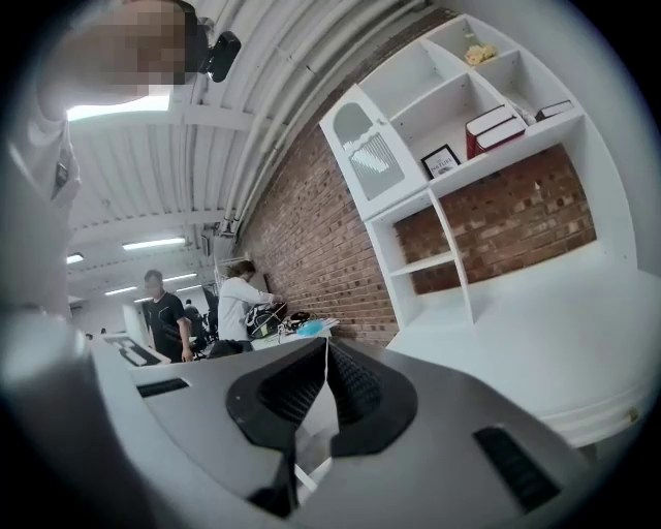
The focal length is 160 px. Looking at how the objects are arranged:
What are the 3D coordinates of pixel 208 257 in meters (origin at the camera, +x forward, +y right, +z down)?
(3.686, -3.398, -0.117)

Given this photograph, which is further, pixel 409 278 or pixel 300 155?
pixel 300 155

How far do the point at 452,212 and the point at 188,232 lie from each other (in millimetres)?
4237

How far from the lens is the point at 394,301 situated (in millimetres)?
628

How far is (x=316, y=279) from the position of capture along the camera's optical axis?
1496 mm

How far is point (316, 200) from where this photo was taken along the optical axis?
4.342ft

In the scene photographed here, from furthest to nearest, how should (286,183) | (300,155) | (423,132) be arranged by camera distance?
(286,183)
(300,155)
(423,132)

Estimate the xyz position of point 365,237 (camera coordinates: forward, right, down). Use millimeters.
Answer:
(1046, 234, -170)

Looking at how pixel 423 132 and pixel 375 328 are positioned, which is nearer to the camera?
pixel 423 132

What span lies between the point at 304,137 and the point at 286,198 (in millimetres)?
670

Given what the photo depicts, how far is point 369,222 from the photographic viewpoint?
0.66m

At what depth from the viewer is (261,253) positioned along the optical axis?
2391mm

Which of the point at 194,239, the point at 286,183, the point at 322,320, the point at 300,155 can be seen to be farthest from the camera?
the point at 194,239

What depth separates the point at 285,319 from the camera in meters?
1.28

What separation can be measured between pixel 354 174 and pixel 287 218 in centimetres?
120.6

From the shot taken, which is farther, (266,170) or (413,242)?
(266,170)

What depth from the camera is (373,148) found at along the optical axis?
1.843 ft

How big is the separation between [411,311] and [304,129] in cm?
179.6

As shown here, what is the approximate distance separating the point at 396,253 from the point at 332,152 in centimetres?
96.7

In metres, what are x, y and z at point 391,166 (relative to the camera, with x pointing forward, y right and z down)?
(0.529, 0.236, -0.369)

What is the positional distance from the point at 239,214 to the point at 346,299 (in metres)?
2.22

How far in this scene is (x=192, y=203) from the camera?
2.07 m

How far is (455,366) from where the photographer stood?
0.991 ft
